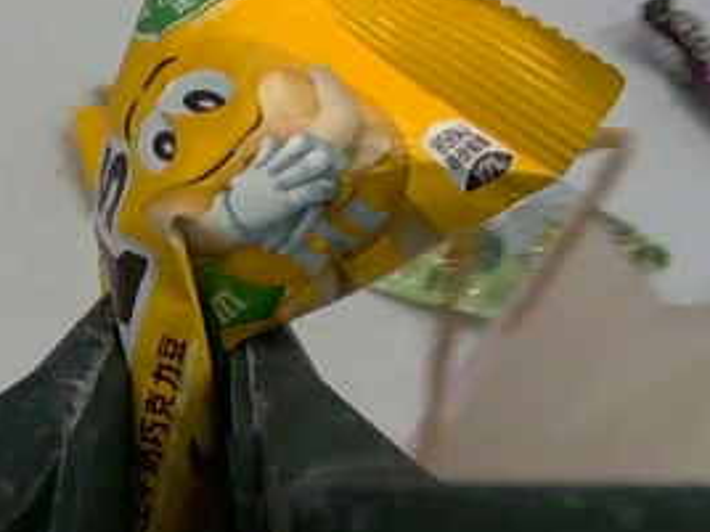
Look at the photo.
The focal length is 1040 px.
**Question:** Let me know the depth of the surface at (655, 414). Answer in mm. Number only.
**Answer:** 565

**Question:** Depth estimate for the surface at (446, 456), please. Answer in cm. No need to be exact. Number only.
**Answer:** 51

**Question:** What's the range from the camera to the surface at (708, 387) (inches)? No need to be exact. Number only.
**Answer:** 23

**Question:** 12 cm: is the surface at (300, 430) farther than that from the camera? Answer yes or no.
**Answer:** no

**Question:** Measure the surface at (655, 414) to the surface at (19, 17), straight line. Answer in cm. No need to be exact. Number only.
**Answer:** 43

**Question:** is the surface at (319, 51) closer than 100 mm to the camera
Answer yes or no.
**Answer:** no

